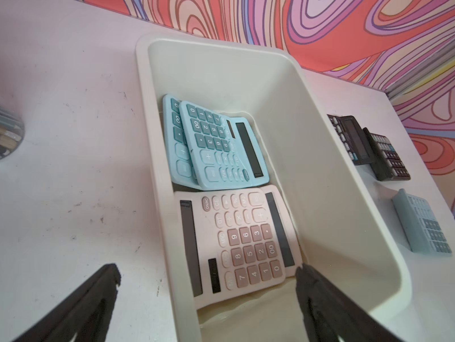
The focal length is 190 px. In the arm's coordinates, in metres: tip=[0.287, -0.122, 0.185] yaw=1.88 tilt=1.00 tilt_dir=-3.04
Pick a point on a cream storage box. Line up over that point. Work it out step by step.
Cream storage box: at (226, 76)
Where the gripper would land: (191, 276)
Error right in the image: about 0.052 m
Error up in the image: about 0.238 m
Image right, in the arm's axes = (cos(yaw), sin(yaw)) = (cos(1.88), sin(1.88)) = (-0.304, 0.953)
Image up, in the arm's axes = (-sin(yaw), cos(yaw)) = (-0.953, -0.304)
Move = error right * image right + error up * image up = 0.052 * (-0.304, 0.953) + 0.238 * (-0.953, -0.304) = (-0.243, -0.023) m
New position = tip + move = (0.287, -0.122) + (-0.243, -0.023) = (0.044, -0.145) m
Length of the move = sqrt((-0.243)^2 + (-0.023)^2) = 0.244 m
Lined up already (within 0.02 m)? 0.244 >= 0.02, so no
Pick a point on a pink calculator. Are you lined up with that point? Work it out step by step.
Pink calculator: at (242, 239)
Where the gripper would land: (191, 276)
Error right in the image: about 0.086 m
Error up in the image: about 0.040 m
Image right, in the arm's axes = (cos(yaw), sin(yaw)) = (cos(1.88), sin(1.88)) = (-0.304, 0.953)
Image up, in the arm's axes = (-sin(yaw), cos(yaw)) = (-0.953, -0.304)
Move = error right * image right + error up * image up = 0.086 * (-0.304, 0.953) + 0.040 * (-0.953, -0.304) = (-0.064, 0.070) m
New position = tip + move = (0.287, -0.122) + (-0.064, 0.070) = (0.223, -0.052) m
Length of the move = sqrt((-0.064)^2 + 0.070^2) = 0.095 m
Lined up (within 0.02 m)? 0.095 >= 0.02, so no
